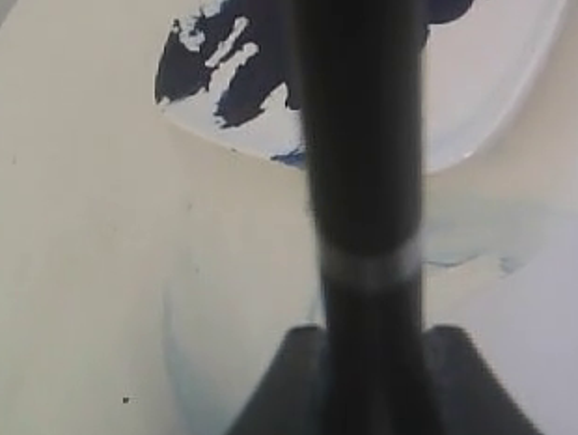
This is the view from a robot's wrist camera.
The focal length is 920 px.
Estimate how far the plate at pixel (521, 64) lies from point (200, 40) in the physical scene. Answer in cm. Answer: approximately 21.1 centimeters
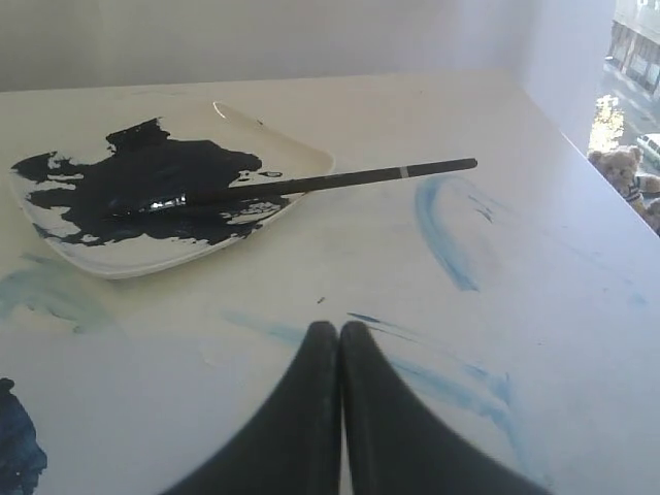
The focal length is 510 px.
Estimate how far point (339, 157) lies from the brush at pixel (340, 182) in the physical scene. Answer in cm. Answer: approximately 9.3 centimeters
